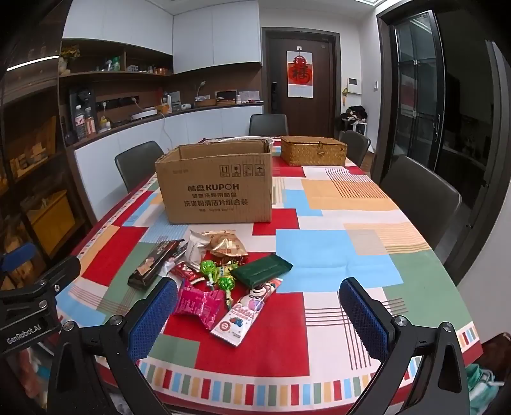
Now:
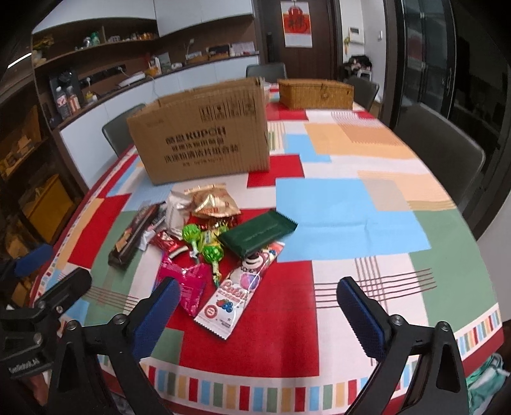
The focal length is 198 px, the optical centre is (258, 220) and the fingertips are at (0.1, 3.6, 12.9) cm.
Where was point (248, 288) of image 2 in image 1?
[255, 309]
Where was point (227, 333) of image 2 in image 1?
[237, 342]
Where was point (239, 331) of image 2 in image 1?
[246, 341]
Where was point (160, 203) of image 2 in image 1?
[180, 240]
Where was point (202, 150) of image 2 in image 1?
[218, 201]
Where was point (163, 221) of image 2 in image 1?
[182, 255]
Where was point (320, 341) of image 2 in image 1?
[310, 350]
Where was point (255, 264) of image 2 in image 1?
[260, 293]
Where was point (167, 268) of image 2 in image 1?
[190, 291]
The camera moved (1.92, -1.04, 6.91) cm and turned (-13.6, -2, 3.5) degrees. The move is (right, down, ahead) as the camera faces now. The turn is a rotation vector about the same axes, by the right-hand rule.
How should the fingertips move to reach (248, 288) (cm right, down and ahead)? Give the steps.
Same point in image 1: (255, 309)
Lens distortion: too large to triangulate
Depth ~ 18.5 cm
Right of the camera ~ -0.9 cm
Down from the camera ~ 6.7 cm
From the fingertips = (right, down, depth) - fingertips = (-0.9, 6.7, 18.5) - (0.1, 3.6, 12.9) = (-1.0, 3.1, 5.6) cm
Is that point where the fingertips would close? no
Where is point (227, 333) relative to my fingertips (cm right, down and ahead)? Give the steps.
Same point in image 1: (237, 342)
Lens distortion: too large to triangulate
Depth ~ 15.6 cm
Right of the camera ~ -2.8 cm
Down from the camera ~ 10.3 cm
From the fingertips = (right, down, depth) - fingertips = (-2.8, 10.3, 15.6) - (0.1, 3.6, 12.9) = (-2.9, 6.7, 2.7) cm
Is that point where the fingertips would close? no
